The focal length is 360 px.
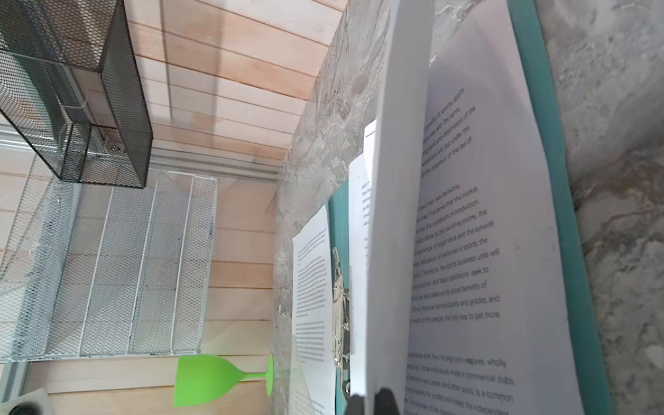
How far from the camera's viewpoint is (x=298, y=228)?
587 millimetres

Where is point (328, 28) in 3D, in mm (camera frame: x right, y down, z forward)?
(-4, -245, 522)

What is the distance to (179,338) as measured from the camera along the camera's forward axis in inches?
26.54

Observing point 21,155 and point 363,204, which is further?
point 21,155

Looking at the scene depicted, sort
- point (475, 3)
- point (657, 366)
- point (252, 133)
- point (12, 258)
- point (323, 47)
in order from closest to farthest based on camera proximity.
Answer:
point (657, 366) < point (475, 3) < point (323, 47) < point (12, 258) < point (252, 133)

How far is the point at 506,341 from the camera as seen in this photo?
5.72 inches

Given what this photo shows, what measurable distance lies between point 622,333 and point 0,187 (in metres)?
0.992

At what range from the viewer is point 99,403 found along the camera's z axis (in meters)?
0.703

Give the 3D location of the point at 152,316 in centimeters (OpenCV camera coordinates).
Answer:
(-32.0, 18.4, 66.9)

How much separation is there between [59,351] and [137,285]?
0.177 m

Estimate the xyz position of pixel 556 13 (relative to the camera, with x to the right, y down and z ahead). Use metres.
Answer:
(0.093, -0.075, 0.140)

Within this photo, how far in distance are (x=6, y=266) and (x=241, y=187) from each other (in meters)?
0.437

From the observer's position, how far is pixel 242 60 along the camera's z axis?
595 millimetres

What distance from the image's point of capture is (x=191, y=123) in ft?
2.510

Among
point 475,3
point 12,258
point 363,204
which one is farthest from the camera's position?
point 12,258

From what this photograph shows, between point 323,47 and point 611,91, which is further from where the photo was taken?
point 323,47

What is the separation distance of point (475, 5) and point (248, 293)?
2.475ft

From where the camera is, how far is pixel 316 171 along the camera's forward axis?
50.4 cm

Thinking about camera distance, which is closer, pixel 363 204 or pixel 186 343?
pixel 363 204

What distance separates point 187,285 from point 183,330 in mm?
77

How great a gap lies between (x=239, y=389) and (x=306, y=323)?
404 millimetres

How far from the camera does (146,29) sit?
554 millimetres

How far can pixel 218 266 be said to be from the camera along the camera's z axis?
832 mm
